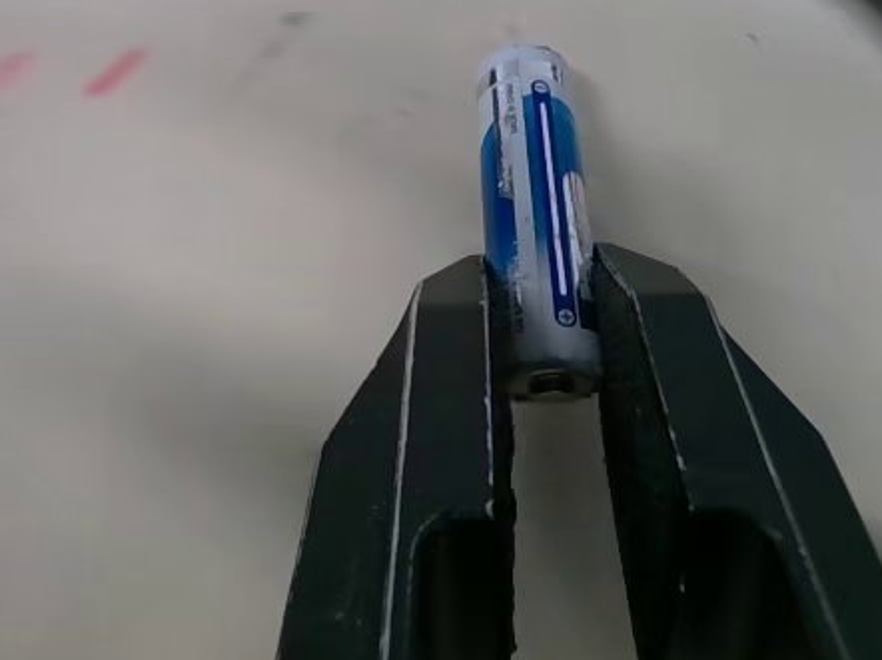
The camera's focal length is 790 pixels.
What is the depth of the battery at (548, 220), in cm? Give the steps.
Actual span ≈ 1.3 cm
Edges: (485, 225), (585, 218)
Span in pixels = sqrt((585 - 485)^2 + (225 - 218)^2) = 100 px
Distance from the camera = focal length * actual span / span in pixels = 790 * 1.3 / 100 = 10.3 cm
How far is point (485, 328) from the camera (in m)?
0.078
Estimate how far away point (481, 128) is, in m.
0.116
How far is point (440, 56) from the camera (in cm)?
13.3
